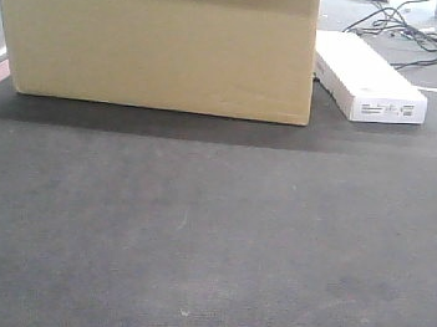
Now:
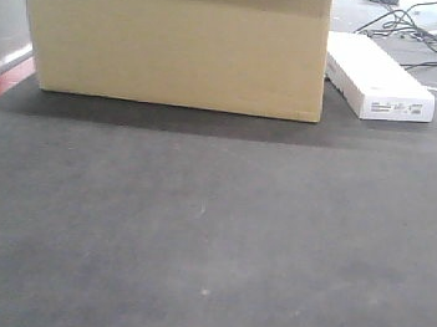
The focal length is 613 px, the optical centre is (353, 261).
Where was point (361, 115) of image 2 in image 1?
[351, 117]
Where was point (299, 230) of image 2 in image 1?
[286, 243]
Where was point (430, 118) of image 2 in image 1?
[422, 120]
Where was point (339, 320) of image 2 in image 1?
out of view
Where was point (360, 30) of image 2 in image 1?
[349, 28]
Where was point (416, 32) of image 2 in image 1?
[406, 31]
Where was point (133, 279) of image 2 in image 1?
[107, 300]
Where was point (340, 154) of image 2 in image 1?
[329, 159]
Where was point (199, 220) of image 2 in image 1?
[180, 233]
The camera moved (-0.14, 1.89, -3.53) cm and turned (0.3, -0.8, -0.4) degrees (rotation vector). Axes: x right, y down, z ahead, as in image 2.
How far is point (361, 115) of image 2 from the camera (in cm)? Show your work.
Same point in image 1: (351, 117)
Lens distortion: small
Without the rotation = (351, 117) rotated by (-0.3, 0.8, 0.4) degrees = (361, 120)
Parallax in y = 120 - 115 = 5 px, too small to triangulate
Depth by eye ~ 110.5 cm
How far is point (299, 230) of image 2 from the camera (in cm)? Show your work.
Same point in image 1: (286, 243)
Lens distortion: small
Without the rotation = (286, 243) rotated by (-0.3, 0.8, 0.4) degrees = (295, 246)
Parallax in y = 246 - 230 = 16 px
Pixels from centre = 246 - 261 = -15 px
Depth = (focal length * move down - pixels from centre * move ahead) / parallax = (613 * 1.89 - (-15) * (-3.53)) / 16 = (1158.57 - 52.95) / 16 = 1105.62 / 16 = 69.1 cm
